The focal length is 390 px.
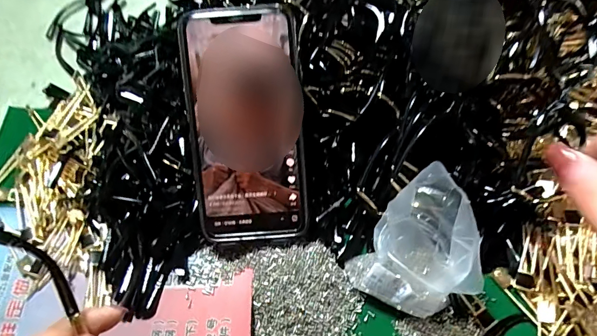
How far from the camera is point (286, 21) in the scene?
27.3 centimetres

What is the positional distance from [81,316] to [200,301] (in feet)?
0.29

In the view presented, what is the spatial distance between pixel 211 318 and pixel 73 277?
113 mm

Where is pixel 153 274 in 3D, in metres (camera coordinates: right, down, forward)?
(-0.108, 0.080, 0.287)

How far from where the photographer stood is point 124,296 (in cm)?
28.0

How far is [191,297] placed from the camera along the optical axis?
0.924 ft

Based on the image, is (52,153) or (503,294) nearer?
(503,294)

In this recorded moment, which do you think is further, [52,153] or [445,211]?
[52,153]

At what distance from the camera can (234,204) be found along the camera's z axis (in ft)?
0.92

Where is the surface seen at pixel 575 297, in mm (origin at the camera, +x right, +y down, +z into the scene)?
(185, 87, 255)

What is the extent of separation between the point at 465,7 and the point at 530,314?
20.9cm

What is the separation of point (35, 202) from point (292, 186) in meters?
0.21

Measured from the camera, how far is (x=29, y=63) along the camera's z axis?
1.359ft

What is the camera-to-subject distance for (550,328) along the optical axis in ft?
0.83

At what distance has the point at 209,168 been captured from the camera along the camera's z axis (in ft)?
0.91

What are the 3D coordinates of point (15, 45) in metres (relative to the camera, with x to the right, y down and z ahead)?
(-0.301, -0.129, 0.432)

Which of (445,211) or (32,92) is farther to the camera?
(32,92)

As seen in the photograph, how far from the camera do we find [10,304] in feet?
0.92

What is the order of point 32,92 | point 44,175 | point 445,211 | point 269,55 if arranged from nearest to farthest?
point 445,211
point 269,55
point 44,175
point 32,92

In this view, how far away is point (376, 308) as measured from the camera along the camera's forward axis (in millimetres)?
273

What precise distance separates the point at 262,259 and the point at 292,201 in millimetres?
48

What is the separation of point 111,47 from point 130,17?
46 mm

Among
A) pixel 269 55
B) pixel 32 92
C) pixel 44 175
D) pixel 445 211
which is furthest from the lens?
pixel 32 92
